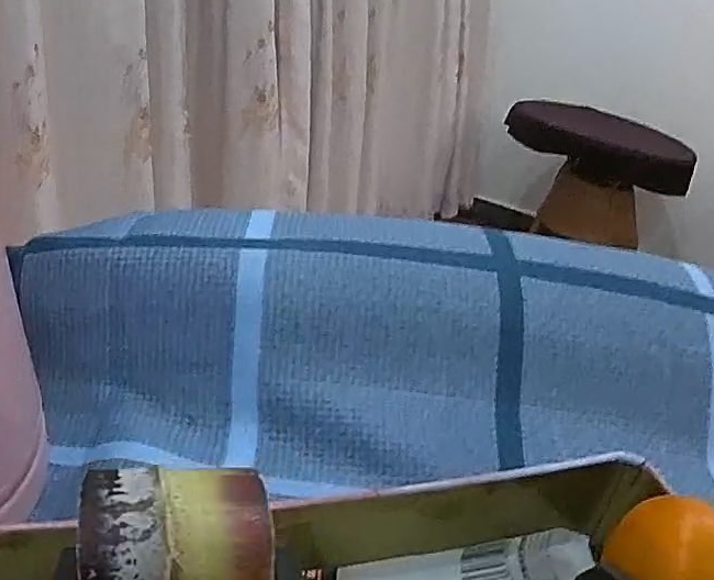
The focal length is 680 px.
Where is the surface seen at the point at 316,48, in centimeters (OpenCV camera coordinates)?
(-6.3, -53.0, 142.9)

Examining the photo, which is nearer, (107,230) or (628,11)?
(107,230)

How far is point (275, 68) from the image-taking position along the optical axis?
4.128 feet

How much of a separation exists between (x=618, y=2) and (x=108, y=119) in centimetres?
195.7

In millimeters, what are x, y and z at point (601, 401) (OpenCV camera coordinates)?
(103, 41, 265)

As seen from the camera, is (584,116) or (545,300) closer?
(545,300)

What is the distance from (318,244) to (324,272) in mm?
16

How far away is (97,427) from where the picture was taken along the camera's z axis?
24.1 centimetres

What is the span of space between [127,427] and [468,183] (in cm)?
240.5

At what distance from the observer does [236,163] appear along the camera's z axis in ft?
4.246

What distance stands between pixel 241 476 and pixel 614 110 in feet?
8.363

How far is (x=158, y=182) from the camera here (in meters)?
1.186

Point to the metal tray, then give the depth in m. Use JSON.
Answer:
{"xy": [494, 508], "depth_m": 0.188}

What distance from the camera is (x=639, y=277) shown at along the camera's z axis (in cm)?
28.8

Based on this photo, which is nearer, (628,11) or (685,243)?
(628,11)

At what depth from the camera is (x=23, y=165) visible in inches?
35.58

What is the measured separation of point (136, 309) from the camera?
257 mm

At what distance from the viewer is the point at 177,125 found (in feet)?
3.812
